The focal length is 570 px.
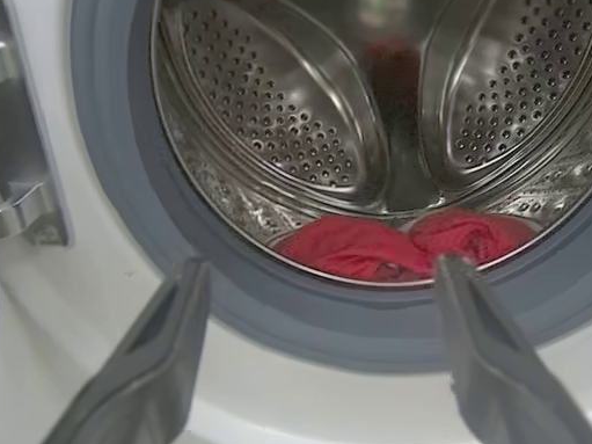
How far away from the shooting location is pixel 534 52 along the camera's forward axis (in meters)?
0.645

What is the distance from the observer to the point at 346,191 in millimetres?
744

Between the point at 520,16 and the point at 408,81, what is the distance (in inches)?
5.58

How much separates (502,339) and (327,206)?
26.18 inches

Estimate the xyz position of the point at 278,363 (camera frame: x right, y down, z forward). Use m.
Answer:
(-0.012, 0.095, 0.385)

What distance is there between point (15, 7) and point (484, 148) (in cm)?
55.3

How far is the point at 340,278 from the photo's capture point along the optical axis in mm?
448

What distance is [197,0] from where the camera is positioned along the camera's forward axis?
641mm

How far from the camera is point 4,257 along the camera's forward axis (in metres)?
0.349

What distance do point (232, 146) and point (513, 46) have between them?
0.352 metres

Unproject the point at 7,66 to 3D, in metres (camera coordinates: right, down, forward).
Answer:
(-0.145, -0.078, 0.299)

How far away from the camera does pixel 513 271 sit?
388 mm

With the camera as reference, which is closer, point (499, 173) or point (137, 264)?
point (137, 264)

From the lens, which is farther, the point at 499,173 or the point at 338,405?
the point at 499,173

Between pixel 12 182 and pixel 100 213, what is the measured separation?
4.9 cm

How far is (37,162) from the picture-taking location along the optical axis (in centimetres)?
32.7

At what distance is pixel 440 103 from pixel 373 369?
406 millimetres

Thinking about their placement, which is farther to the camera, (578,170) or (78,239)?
(578,170)

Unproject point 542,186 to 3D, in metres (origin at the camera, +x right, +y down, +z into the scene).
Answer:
(0.283, -0.042, 0.641)

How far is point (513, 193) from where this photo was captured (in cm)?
67.4

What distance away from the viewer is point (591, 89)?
644 mm
